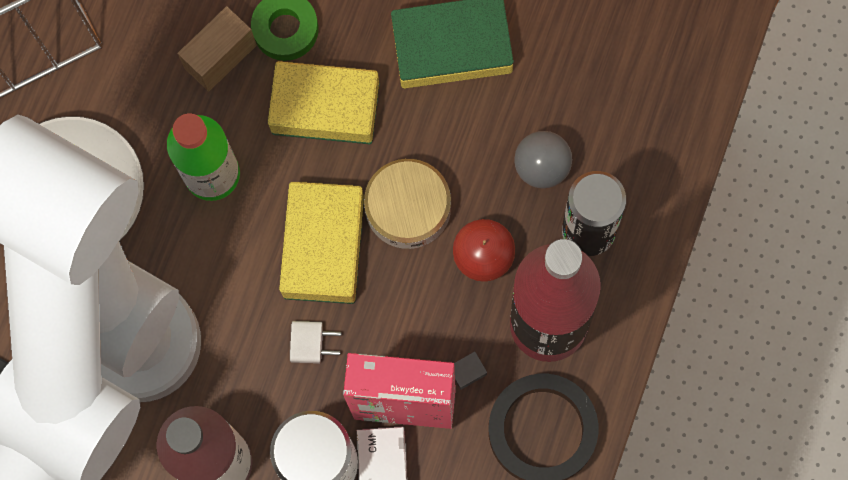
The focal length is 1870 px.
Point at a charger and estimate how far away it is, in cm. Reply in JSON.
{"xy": [309, 342], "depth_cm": 181.2}
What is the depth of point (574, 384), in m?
1.788
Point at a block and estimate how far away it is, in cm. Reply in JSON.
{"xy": [217, 48], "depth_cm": 184.6}
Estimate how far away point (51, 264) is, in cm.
133.8
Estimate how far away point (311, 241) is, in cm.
180.9
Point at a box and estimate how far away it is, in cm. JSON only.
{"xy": [400, 390], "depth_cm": 164.7}
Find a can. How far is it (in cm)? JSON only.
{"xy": [407, 203], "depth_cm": 182.1}
